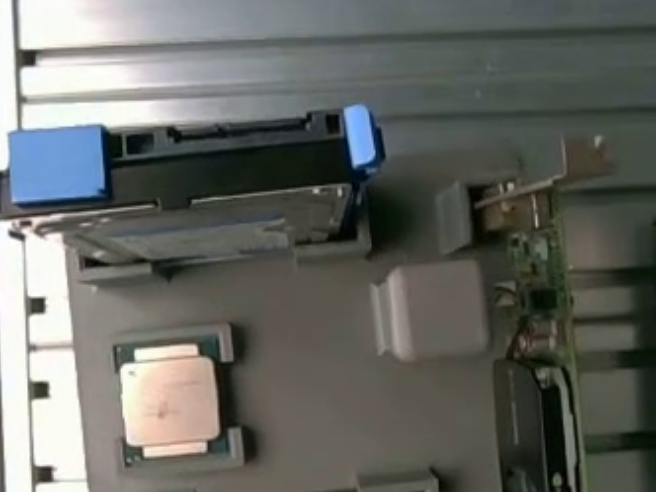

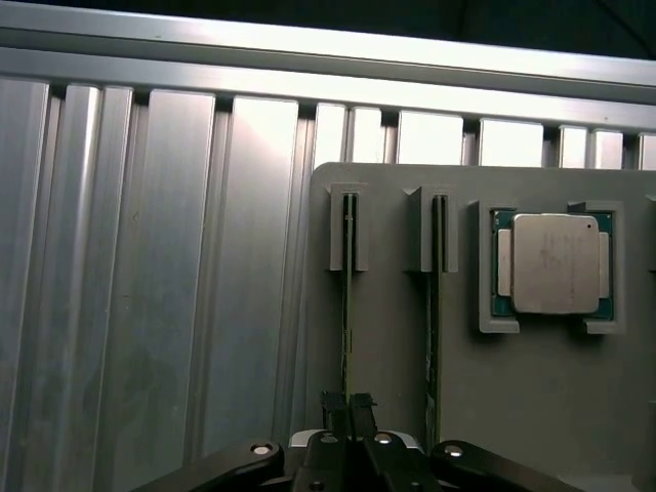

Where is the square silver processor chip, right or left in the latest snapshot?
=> right
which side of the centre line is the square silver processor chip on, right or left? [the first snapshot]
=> left
